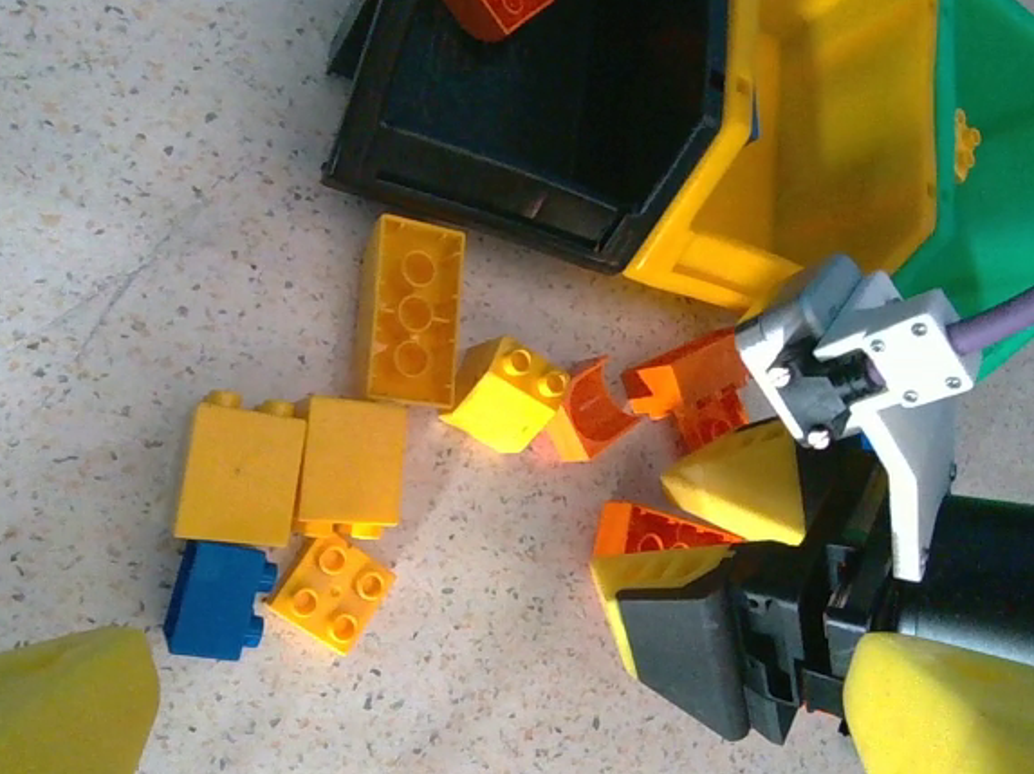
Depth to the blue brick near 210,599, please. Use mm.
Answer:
196 mm
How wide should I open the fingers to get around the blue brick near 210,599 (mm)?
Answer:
23 mm
